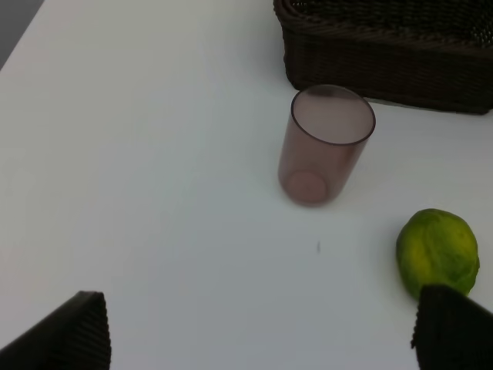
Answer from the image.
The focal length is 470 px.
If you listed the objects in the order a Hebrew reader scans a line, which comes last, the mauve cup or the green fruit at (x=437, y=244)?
the mauve cup
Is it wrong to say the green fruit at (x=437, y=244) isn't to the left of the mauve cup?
no
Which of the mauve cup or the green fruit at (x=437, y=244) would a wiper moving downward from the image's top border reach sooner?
the mauve cup
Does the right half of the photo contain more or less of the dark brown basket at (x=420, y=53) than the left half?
more
